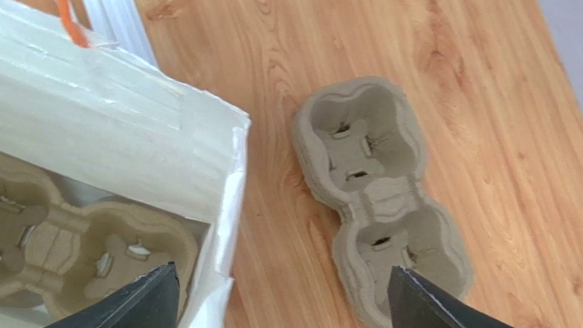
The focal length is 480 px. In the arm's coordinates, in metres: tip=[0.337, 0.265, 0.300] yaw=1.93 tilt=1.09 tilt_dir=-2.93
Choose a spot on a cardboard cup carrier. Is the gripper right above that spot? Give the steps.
Cardboard cup carrier: pixel (39, 236)
Going straight down, the gripper lands at: (203, 302)
Error right in the picture ≈ -0.129 m
Error up in the picture ≈ 0.049 m
Picture right, in the arm's axes = (cos(yaw), sin(yaw)) = (cos(1.93), sin(1.93)) = (-0.352, 0.936)
Picture up, in the arm's axes = (-sin(yaw), cos(yaw)) = (-0.936, -0.352)
Move = error right · picture right + error up · picture up = -0.129 · (-0.352, 0.936) + 0.049 · (-0.936, -0.352) = (0.000, -0.138) m
Goal = tip + move = (0.337, 0.265) + (0.000, -0.138) = (0.337, 0.127) m
Distance to move = √(0.000² + (-0.138)²) = 0.138 m
Lined up (within 0.02 m)? 0.138 ≥ 0.02, so no
